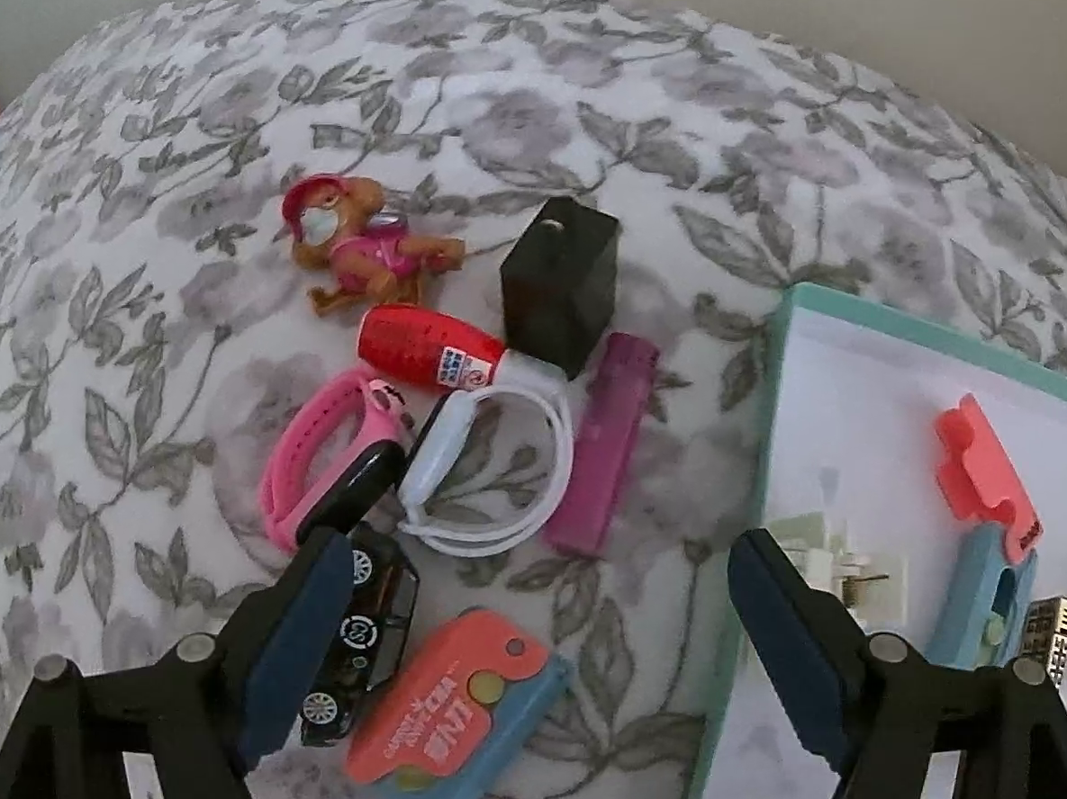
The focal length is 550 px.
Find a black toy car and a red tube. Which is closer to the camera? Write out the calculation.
Black toy car: at (359, 639), depth ≈ 13.9 cm
Red tube: at (431, 346), depth ≈ 18.6 cm
Comparison: 13.9 < 18.6
Closer: black toy car
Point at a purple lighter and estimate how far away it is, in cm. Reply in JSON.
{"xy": [602, 445], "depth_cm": 18.4}
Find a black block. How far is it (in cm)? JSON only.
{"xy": [562, 283], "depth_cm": 16.4}
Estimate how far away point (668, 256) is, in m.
0.226
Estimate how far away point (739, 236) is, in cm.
23.1
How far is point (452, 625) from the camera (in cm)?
14.7
